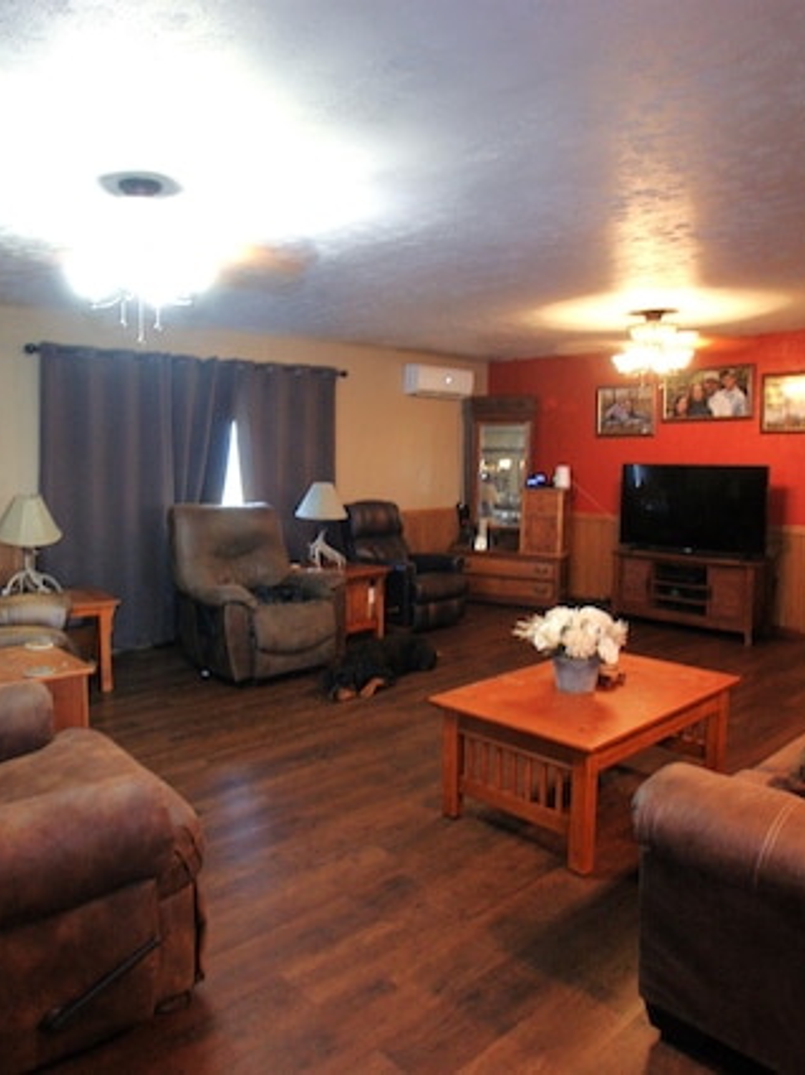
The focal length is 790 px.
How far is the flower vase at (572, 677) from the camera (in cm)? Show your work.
Endpoints: (553, 674), (599, 674)
Physical size ≈ 17.9 cm
Apparent size = 599 - 553 = 46 px
Depth = focal length * physical size / apparent size = 790 * 17.9 / 46 = 307.4 cm
